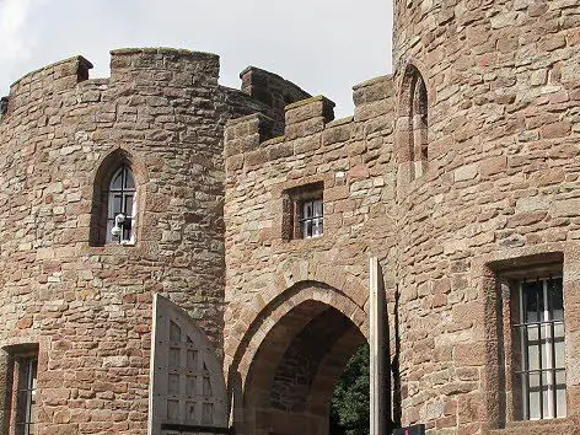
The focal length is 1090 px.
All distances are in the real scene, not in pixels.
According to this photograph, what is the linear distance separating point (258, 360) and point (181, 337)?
136 cm

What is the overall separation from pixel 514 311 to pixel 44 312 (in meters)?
8.29

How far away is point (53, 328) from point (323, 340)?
13.9 ft

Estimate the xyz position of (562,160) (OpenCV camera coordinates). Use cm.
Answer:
(290, -61, 1156)

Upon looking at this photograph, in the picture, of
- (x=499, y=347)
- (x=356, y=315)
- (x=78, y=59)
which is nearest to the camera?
(x=499, y=347)

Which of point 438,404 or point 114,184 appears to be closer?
point 438,404

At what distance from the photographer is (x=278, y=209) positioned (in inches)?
655

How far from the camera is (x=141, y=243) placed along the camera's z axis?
677 inches

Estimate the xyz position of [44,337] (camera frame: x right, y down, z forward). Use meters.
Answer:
(-3.79, 1.86, 17.11)

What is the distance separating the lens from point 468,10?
1278cm

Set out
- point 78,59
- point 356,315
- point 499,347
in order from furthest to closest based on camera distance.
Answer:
1. point 78,59
2. point 356,315
3. point 499,347

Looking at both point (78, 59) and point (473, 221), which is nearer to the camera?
point (473, 221)

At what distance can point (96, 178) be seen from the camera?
1756 cm

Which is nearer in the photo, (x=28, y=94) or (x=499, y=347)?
(x=499, y=347)

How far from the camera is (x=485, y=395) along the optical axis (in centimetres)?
1152

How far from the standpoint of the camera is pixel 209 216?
17440mm

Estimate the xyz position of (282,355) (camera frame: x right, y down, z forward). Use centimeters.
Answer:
(-12, 213, 1680)

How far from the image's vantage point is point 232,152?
17631mm

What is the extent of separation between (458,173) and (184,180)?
621cm

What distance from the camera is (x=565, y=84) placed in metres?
11.8

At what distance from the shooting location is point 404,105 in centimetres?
1383

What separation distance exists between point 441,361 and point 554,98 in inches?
125

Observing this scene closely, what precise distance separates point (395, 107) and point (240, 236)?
13.1 ft
